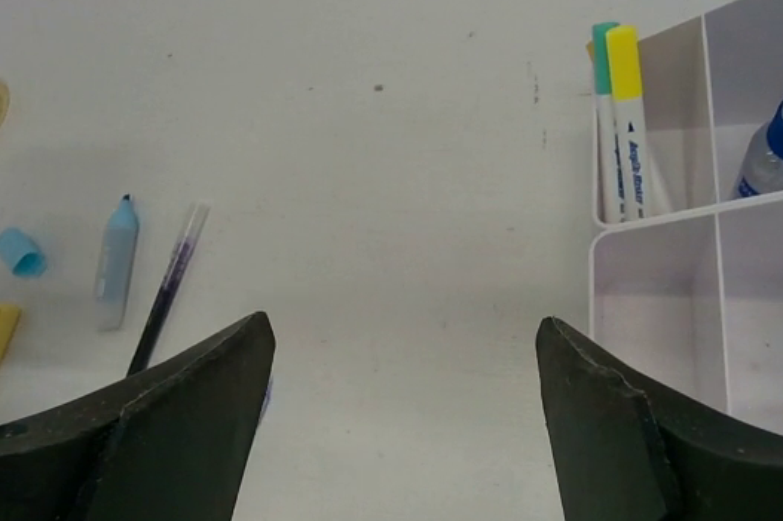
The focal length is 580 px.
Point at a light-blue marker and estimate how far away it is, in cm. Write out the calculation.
Pixel: (119, 245)
Opposite edges: (104, 330), (127, 194)
Span in pixels = sqrt((127 - 104)**2 + (330 - 194)**2) = 138 px
Real span ~ 10.5 cm
Depth = focal length * real span / span in pixels = 580 * 10.5 / 138 = 44.1 cm
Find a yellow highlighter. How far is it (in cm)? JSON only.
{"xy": [0, 316], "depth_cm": 43.2}
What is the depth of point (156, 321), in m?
0.399
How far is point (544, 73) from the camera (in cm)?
37.2
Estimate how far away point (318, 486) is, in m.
0.328
